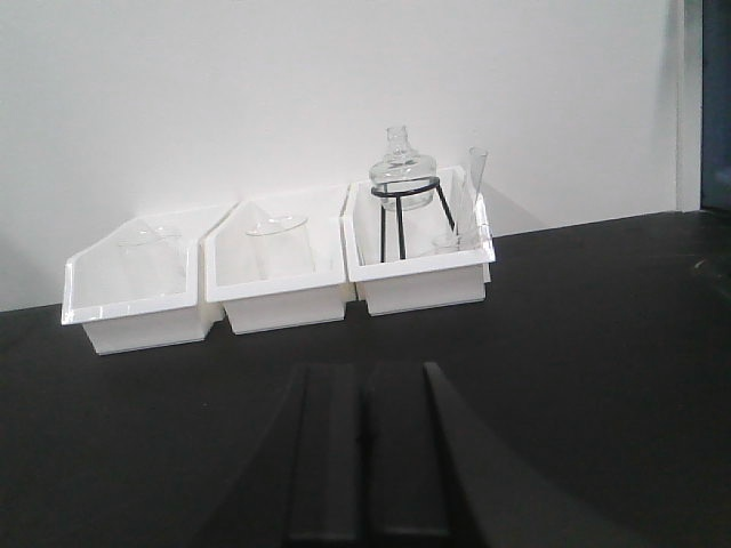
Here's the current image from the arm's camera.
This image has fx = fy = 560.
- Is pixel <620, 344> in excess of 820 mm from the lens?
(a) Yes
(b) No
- b
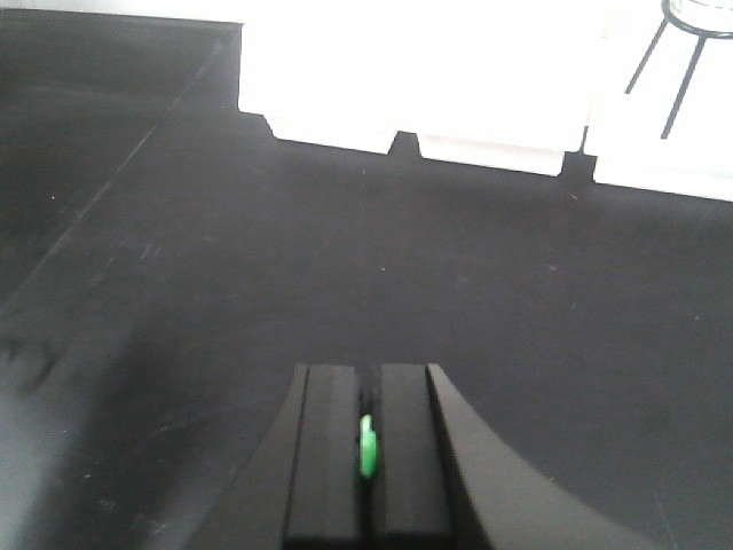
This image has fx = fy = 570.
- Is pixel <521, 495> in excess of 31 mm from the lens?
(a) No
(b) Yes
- b
